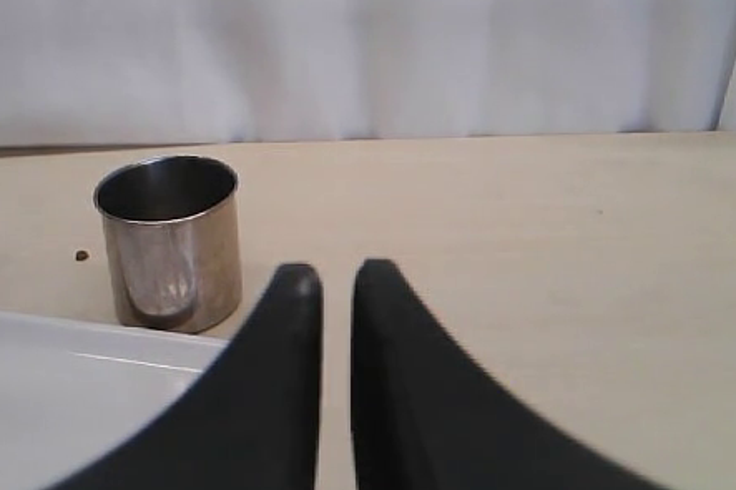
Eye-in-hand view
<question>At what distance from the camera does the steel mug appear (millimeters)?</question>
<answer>approximately 450 millimetres</answer>
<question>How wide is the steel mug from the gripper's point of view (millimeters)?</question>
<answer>approximately 76 millimetres</answer>
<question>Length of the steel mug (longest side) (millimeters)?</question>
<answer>approximately 109 millimetres</answer>
